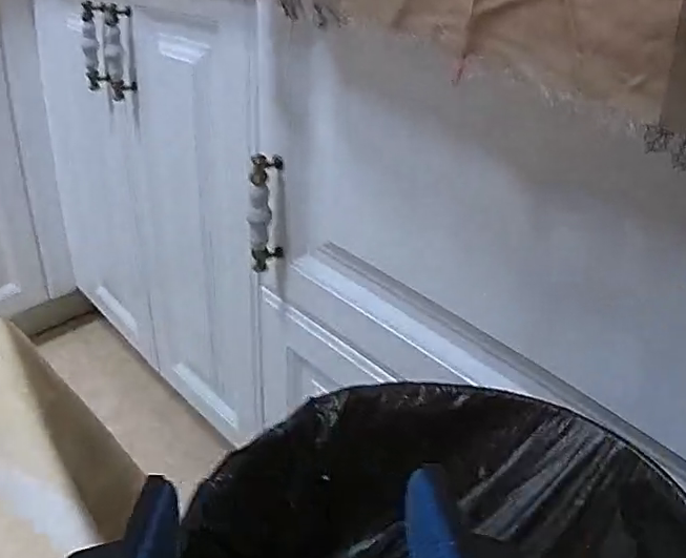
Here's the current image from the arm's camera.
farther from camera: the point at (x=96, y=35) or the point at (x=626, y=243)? The point at (x=96, y=35).
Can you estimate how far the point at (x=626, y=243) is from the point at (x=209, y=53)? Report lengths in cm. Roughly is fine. 42 cm.
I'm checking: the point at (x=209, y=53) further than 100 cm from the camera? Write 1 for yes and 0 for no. 0
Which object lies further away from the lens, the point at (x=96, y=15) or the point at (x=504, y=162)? The point at (x=96, y=15).
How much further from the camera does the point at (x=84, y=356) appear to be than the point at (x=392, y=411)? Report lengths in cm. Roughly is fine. 78 cm.
